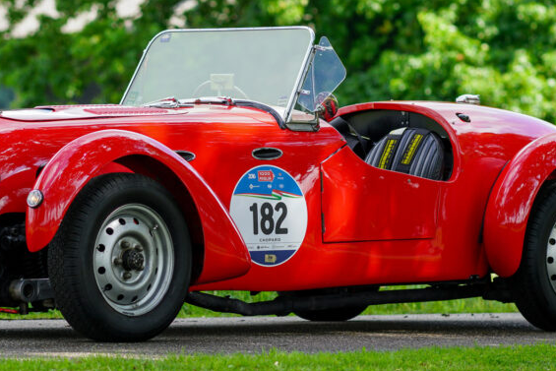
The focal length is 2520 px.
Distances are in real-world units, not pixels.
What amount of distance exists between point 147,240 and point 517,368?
2.55m

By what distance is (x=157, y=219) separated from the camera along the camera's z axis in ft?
44.7

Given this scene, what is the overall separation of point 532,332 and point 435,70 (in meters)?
26.1

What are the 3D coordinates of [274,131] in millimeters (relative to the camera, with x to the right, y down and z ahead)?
(-24, -332, 15462)

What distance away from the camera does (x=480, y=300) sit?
26143 mm

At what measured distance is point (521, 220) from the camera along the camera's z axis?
1668 cm

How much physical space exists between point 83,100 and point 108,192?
1606 inches

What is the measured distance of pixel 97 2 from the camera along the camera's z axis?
4846 cm

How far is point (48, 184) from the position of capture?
12792 millimetres

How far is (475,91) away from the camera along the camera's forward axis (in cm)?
4207

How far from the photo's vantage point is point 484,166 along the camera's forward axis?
1722 centimetres

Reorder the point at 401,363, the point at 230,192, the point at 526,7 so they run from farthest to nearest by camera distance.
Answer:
the point at 526,7, the point at 230,192, the point at 401,363

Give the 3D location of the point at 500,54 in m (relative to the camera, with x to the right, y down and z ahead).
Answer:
(3.87, -2.28, 43.83)

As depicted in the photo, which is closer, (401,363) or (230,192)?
(401,363)

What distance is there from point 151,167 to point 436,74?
29640 mm

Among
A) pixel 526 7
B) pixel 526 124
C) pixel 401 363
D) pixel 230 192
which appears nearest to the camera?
pixel 401 363

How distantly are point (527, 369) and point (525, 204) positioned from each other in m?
4.85

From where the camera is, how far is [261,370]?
11167 mm

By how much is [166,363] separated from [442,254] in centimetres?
558

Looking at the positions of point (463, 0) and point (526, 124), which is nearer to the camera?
point (526, 124)

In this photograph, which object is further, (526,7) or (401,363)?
(526,7)

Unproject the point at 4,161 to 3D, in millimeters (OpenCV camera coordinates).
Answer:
(-1473, -127, 13528)

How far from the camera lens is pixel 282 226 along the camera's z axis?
15090 mm
